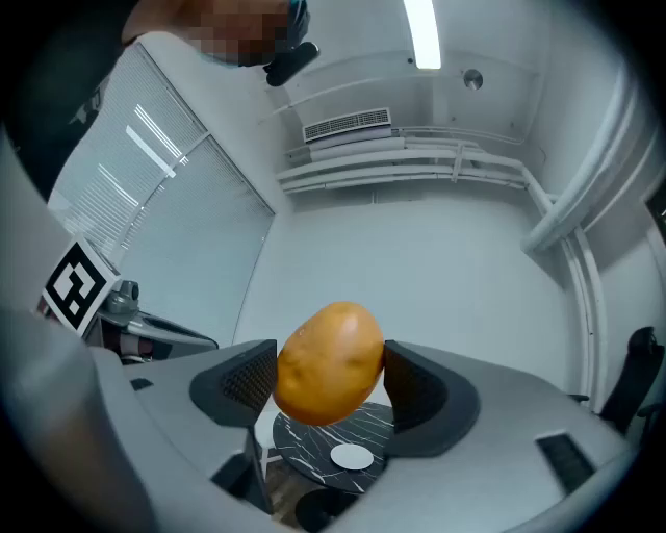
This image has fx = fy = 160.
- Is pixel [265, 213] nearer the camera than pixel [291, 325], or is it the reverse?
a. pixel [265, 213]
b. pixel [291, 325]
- b. pixel [291, 325]
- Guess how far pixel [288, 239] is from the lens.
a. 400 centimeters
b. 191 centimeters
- b. 191 centimeters
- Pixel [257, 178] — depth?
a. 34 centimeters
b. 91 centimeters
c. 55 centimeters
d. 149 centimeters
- d. 149 centimeters
